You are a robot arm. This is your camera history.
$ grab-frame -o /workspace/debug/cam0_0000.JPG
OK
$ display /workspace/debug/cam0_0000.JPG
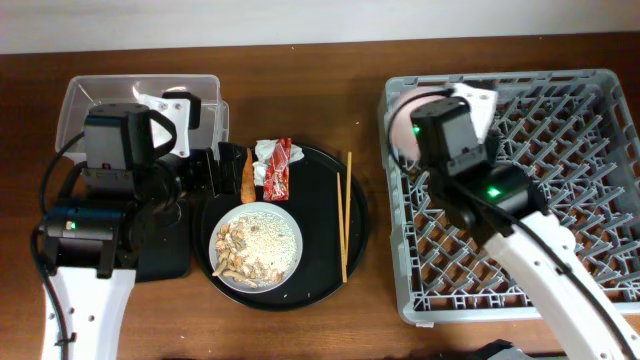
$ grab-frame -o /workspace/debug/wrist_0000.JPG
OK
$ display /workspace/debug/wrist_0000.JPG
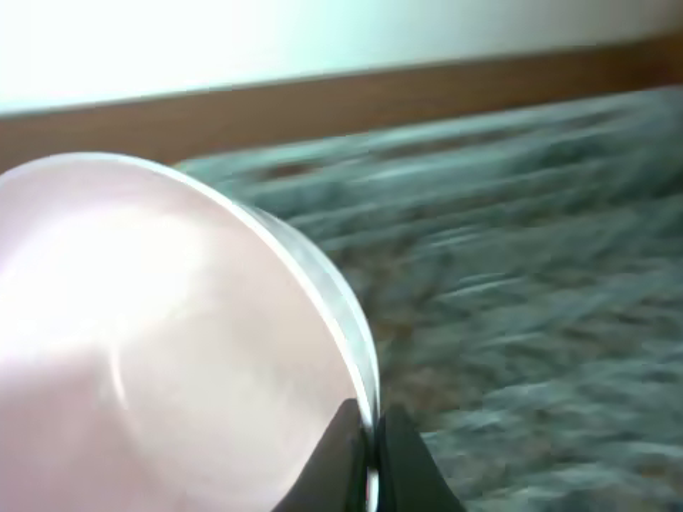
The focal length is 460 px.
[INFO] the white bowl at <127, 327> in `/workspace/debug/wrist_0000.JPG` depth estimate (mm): 142
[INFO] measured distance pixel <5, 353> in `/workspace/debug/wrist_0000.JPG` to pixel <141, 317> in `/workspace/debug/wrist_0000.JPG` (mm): 35
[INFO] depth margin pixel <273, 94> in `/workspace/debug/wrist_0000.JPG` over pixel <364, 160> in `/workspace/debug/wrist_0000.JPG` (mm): 142
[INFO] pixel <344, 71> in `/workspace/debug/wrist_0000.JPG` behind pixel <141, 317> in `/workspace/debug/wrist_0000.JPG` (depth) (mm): 410
